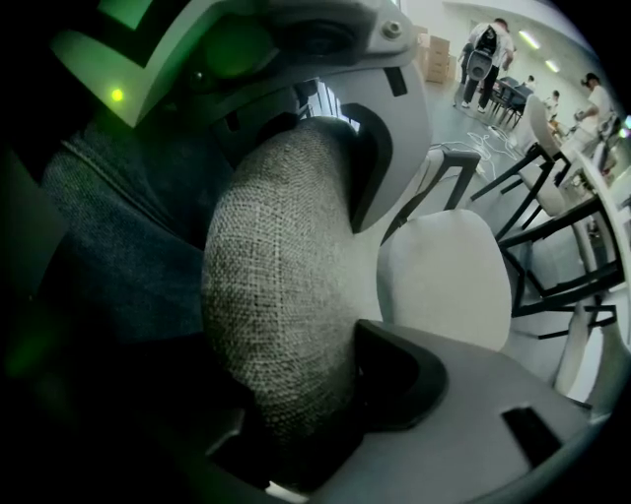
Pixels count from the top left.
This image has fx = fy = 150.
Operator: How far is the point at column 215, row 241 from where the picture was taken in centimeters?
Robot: 4.9 cm.
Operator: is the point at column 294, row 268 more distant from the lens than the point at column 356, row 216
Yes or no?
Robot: No.
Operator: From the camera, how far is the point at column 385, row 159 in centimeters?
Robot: 5.7 cm.
